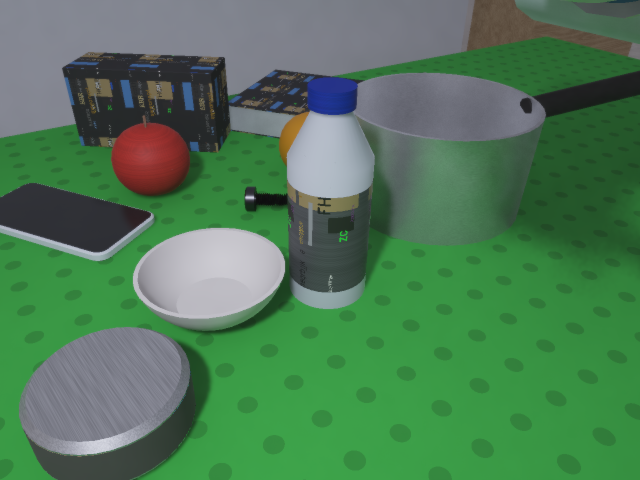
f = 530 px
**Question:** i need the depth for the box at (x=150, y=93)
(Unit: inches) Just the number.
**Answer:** 22.2

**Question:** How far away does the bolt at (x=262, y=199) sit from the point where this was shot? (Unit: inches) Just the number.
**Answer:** 19.0

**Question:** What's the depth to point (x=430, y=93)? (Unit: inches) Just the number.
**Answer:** 21.4

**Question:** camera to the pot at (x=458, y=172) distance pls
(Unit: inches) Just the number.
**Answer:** 16.1

